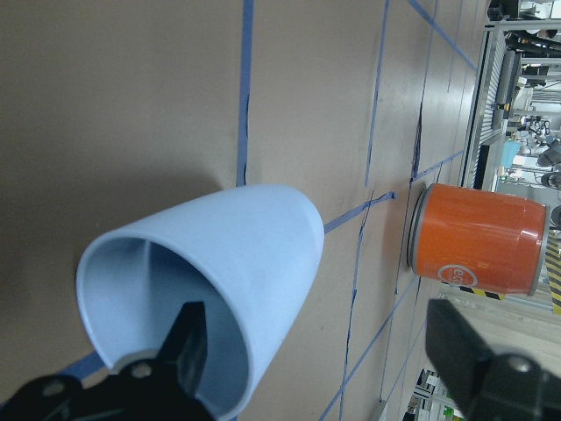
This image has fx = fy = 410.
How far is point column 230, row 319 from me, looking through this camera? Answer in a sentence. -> In this image, the depth of point column 230, row 319 is roughly 19.0 cm.
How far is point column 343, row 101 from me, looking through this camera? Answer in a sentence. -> In this image, the depth of point column 343, row 101 is roughly 36.9 cm.
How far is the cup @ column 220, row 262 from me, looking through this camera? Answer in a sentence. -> In this image, the depth of the cup @ column 220, row 262 is roughly 14.2 cm.
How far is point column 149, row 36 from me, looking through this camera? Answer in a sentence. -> In this image, the depth of point column 149, row 36 is roughly 17.2 cm.
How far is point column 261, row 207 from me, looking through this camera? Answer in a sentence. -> In this image, the depth of point column 261, row 207 is roughly 18.0 cm.
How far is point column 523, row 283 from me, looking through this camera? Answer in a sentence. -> In this image, the depth of point column 523, row 283 is roughly 65.1 cm.
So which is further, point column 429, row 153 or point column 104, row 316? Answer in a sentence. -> Seen from the camera, of point column 429, row 153 and point column 104, row 316 the further one is point column 429, row 153.
